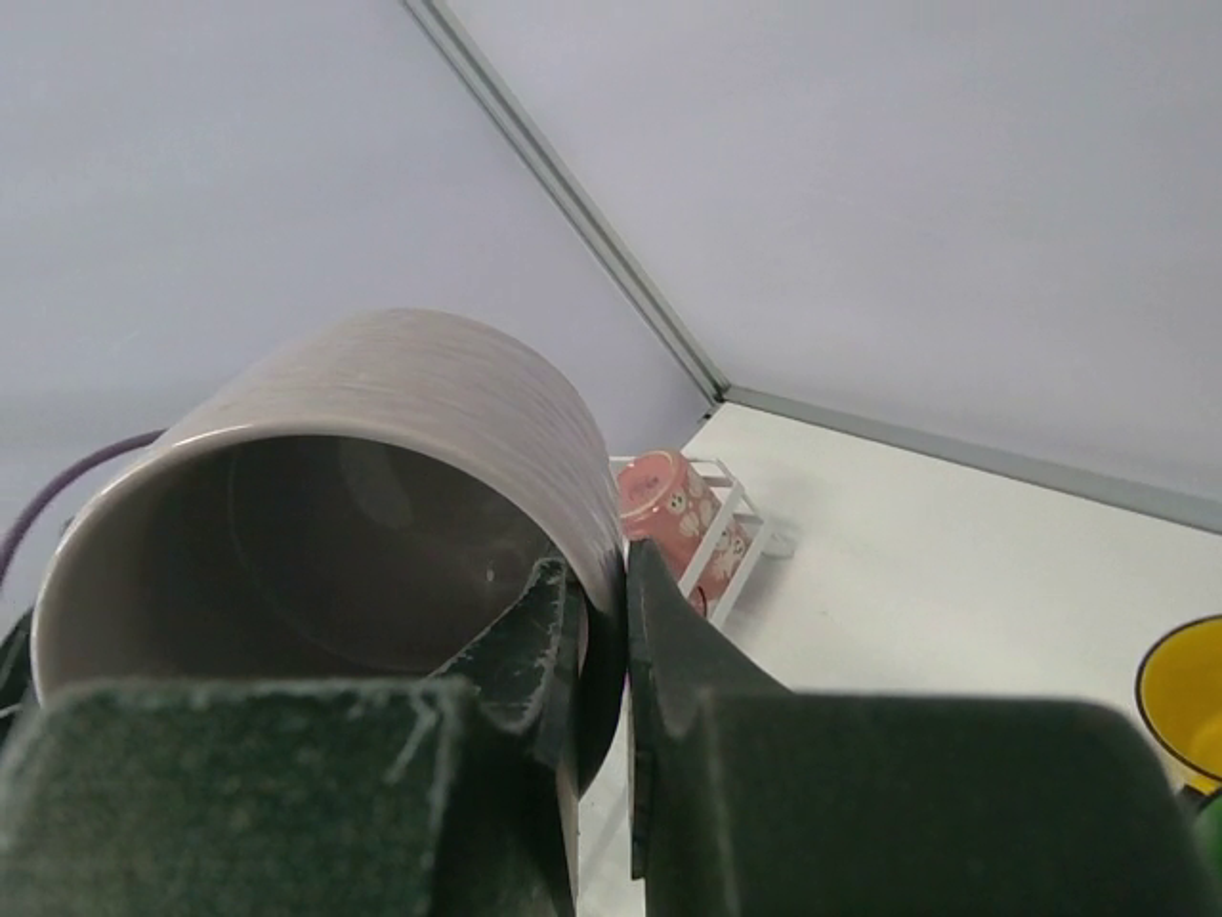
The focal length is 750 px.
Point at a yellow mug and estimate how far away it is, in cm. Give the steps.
Location: (1180, 667)
Endpoints: (1179, 627), (1179, 770)
Size in pixels = 770 - 627 = 143 px
Physical size ~ 7.0 cm
Depth = focal length * physical size / size in pixels = 750 * 7.0 / 143 = 36.7 cm
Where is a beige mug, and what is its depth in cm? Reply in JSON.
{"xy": [346, 514], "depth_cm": 19.0}
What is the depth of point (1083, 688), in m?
0.461
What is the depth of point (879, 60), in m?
0.436
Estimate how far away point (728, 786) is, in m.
0.032
